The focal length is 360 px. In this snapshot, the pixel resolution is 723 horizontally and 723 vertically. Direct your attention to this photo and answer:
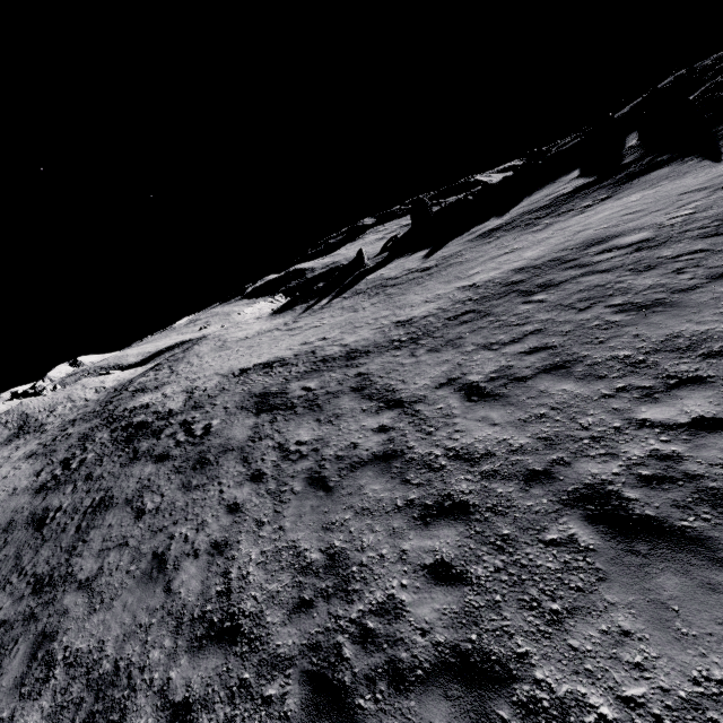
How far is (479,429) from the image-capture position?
7.08m

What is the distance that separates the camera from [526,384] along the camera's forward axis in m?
7.70

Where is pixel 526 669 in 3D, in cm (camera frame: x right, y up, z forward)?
(165, -307, 361)

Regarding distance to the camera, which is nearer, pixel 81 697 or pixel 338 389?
pixel 81 697

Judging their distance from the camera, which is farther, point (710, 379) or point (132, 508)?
point (132, 508)

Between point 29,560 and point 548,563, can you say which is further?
point 29,560

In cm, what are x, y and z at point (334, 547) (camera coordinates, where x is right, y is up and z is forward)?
(-46, -322, 626)

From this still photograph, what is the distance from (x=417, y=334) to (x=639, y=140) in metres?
28.0

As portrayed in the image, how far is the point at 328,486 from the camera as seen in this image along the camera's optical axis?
783 centimetres

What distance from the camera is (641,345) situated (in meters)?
7.00

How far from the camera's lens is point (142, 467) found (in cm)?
1359

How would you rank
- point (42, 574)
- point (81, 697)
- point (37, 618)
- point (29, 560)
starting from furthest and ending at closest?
1. point (29, 560)
2. point (42, 574)
3. point (37, 618)
4. point (81, 697)

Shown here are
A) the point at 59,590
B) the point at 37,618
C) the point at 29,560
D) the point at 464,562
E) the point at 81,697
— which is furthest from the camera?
the point at 29,560

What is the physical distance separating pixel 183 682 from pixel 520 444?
641 cm

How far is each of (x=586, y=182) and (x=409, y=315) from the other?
19.3 metres

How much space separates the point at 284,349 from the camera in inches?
850

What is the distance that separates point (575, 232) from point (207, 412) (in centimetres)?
1879

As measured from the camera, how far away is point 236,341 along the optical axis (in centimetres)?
3080

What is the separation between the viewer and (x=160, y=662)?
590cm

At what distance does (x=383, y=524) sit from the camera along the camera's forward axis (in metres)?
6.16

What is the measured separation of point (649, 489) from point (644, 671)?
2.06 metres

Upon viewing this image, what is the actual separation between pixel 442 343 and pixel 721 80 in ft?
94.7

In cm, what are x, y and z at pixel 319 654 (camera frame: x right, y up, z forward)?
(-56, -389, 480)
